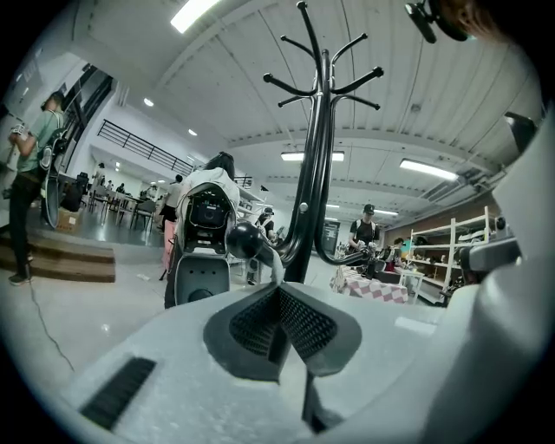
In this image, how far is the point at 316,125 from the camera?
19.2 centimetres

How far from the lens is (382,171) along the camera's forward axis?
2.492 meters

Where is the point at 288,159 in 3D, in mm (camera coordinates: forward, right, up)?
(2481, 197, 1217)

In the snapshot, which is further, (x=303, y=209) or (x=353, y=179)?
(x=353, y=179)

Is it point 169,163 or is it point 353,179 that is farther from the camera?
point 169,163

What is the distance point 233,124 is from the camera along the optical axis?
2.168 metres

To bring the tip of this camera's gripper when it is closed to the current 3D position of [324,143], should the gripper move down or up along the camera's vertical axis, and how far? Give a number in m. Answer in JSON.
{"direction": "up", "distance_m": 0.180}

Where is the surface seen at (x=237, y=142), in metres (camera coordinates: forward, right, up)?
(2.665, -0.943, 1.763)

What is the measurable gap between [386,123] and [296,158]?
5.454 ft

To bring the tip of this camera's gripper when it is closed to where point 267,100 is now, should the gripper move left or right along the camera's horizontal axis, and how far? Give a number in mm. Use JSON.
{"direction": "left", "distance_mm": 172}

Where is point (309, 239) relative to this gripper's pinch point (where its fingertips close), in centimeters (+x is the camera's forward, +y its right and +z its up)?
(7.6, 3.6, 2.4)

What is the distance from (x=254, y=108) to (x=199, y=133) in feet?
4.291

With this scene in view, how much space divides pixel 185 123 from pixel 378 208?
6126mm

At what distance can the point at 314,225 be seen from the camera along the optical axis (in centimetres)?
18.9

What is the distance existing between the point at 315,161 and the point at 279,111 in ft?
7.438

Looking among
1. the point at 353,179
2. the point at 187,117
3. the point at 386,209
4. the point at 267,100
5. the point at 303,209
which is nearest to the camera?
the point at 303,209

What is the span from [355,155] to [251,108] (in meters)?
2.193

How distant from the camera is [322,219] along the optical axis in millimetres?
198

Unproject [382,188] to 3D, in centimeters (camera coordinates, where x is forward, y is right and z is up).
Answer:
(311.1, 297.8, 89.0)

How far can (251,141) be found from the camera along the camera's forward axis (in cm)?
250.2

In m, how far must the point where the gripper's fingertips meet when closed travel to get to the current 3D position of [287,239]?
0.085

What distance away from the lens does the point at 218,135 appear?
2.548m

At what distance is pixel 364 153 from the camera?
7.161ft

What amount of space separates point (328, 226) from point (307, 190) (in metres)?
5.371

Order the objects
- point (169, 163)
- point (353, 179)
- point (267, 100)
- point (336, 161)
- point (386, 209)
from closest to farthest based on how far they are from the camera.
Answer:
point (267, 100) → point (336, 161) → point (353, 179) → point (386, 209) → point (169, 163)

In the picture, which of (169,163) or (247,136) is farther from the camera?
(169,163)

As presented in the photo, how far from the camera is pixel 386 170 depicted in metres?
2.408
